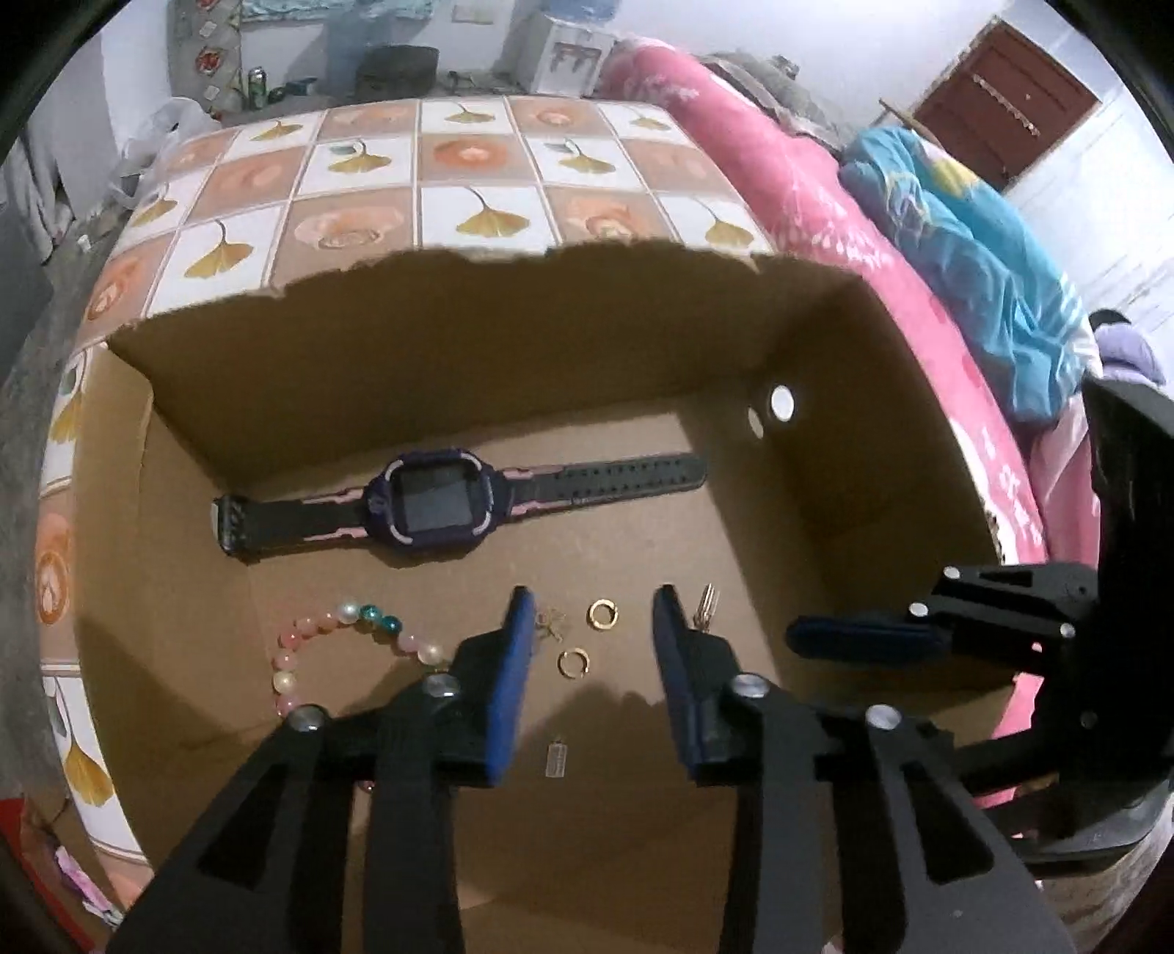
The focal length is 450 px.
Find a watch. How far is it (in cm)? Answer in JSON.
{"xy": [430, 498], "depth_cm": 17.2}
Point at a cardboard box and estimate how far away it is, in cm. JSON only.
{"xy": [580, 352], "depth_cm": 16.6}
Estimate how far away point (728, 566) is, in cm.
22.1
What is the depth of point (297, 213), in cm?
21.7
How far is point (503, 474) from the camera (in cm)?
19.2
